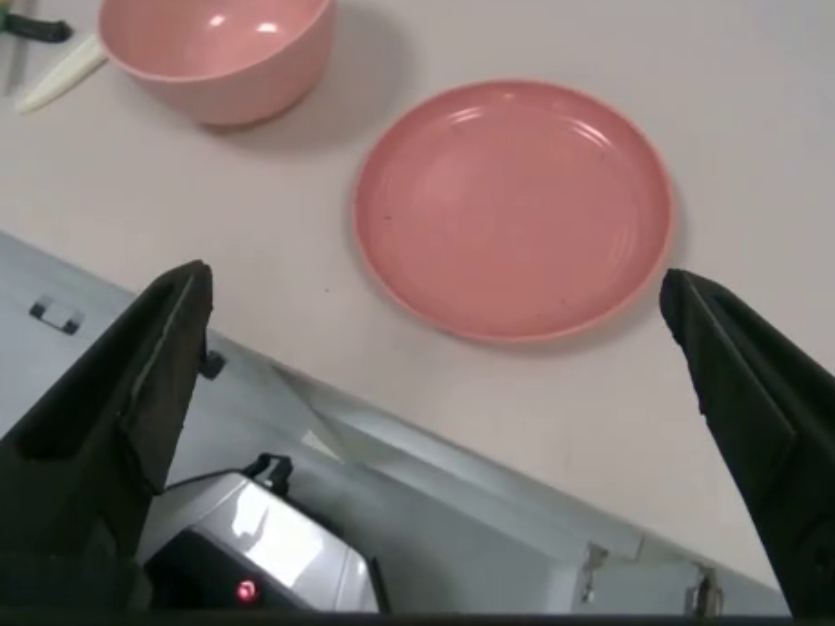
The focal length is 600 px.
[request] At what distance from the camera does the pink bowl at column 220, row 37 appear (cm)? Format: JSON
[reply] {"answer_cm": 42.6}
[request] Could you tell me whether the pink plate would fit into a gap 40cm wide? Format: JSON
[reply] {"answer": true}
